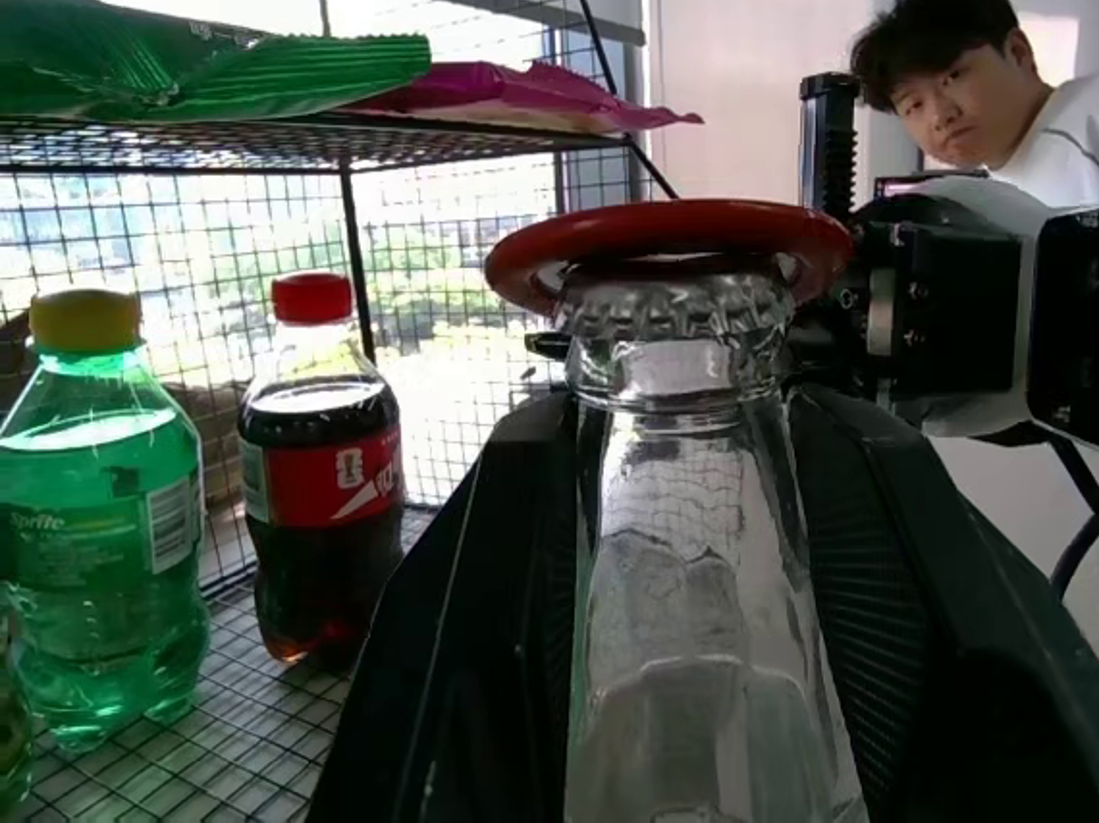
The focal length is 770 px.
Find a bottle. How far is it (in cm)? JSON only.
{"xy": [101, 455], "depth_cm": 24.3}
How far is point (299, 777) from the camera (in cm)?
25.0
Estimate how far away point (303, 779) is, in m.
0.25
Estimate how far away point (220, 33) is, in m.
0.16
